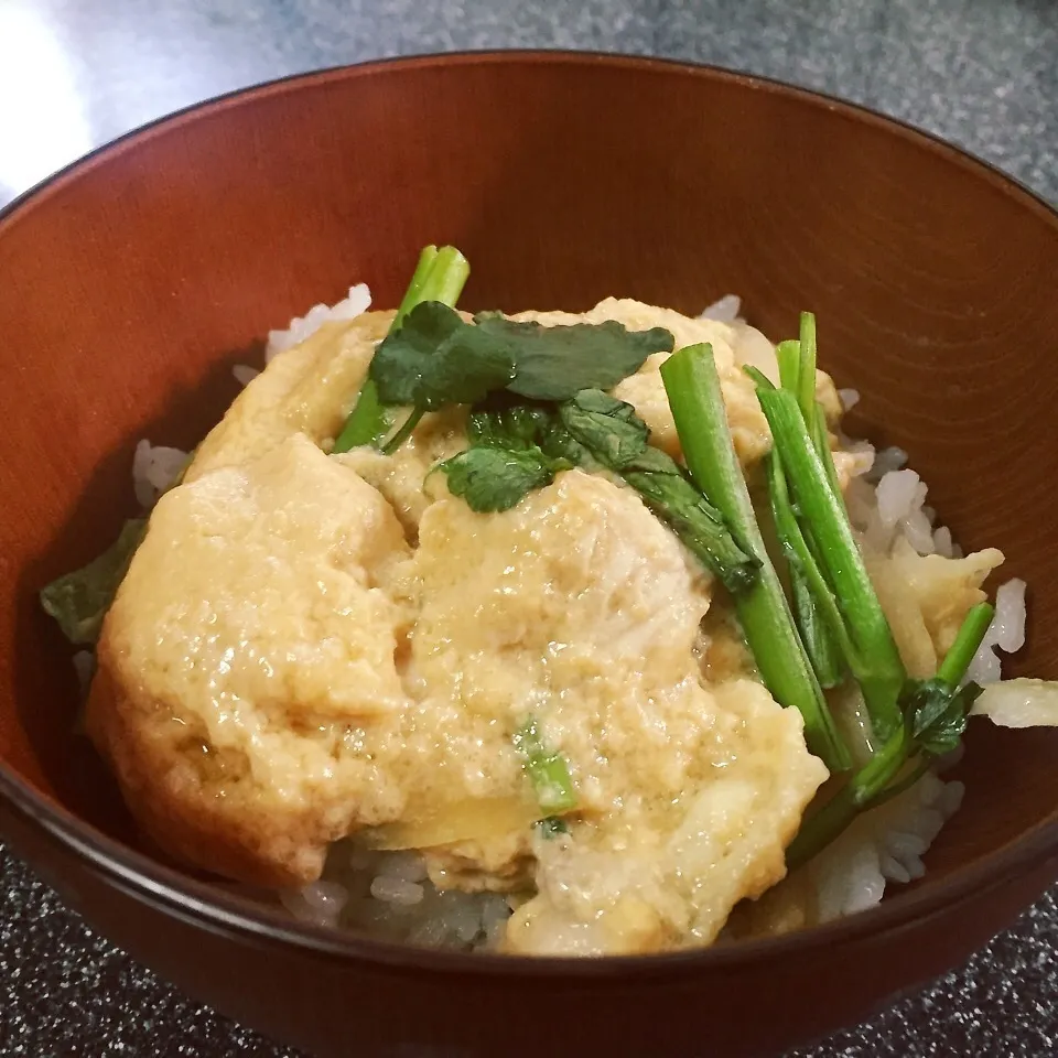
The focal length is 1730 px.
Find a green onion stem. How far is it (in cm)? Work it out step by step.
Location: (741, 517)
Edges: (678, 352), (830, 768)
Size in the image = √((830 - 678)² + (768 - 352)²) = 443 px
True size ≈ 5.1 cm
Depth = focal length × true size / size in the image = 1730 × 5.1 / 443 = 19.9 cm
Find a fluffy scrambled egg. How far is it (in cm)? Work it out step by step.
Location: (439, 664)
Edges: (135, 571), (816, 783)
Size in the image = √((816 - 135)² + (783 - 571)²) = 713 px
True size ≈ 7.7 cm
Depth = focal length × true size / size in the image = 1730 × 7.7 / 713 = 18.7 cm
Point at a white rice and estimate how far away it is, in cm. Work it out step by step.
Location: (835, 872)
Edges: (88, 673), (1021, 640)
Size in the image = √((1021 - 88)² + (673 - 640)²) = 934 px
True size ≈ 10.5 cm
Depth = focal length × true size / size in the image = 1730 × 10.5 / 934 = 19.4 cm
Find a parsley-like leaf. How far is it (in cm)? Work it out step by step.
Location: (571, 354)
Edges: (478, 327), (670, 352)
Size in the image = √((670 - 478)² + (352 - 327)²) = 194 px
True size ≈ 2.4 cm
Depth = focal length × true size / size in the image = 1730 × 2.4 / 194 = 21.4 cm
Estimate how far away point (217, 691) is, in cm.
18.3
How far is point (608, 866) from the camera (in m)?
0.179
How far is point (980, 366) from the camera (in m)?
0.225
